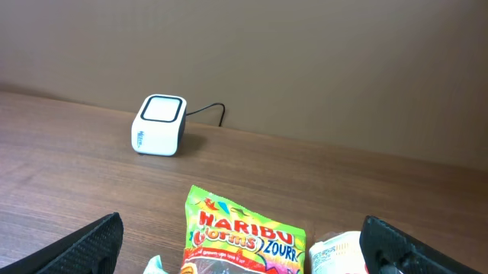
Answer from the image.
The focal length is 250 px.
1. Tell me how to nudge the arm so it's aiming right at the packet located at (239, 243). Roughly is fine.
left by 0 centimetres / down by 12 centimetres
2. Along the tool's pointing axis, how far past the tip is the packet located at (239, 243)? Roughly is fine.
10 centimetres
